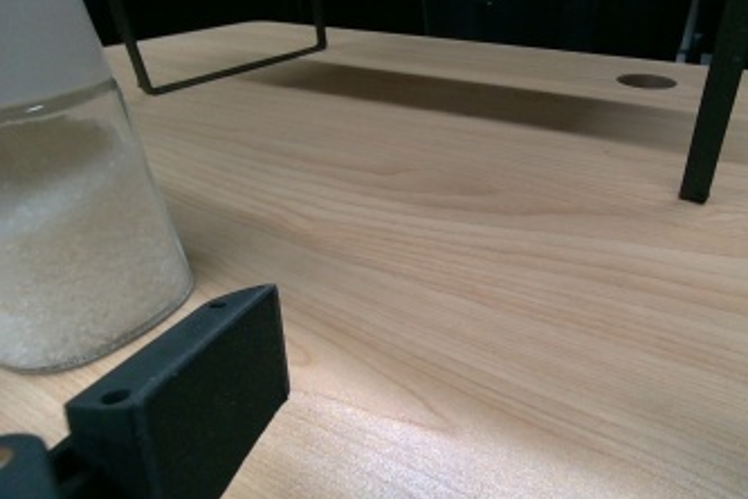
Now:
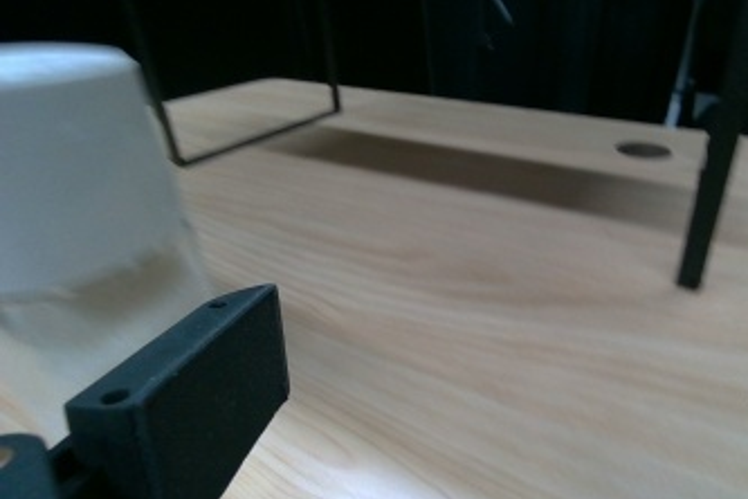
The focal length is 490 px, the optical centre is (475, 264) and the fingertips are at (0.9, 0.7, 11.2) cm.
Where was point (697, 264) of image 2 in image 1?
[702, 180]
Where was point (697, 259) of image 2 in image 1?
[702, 177]
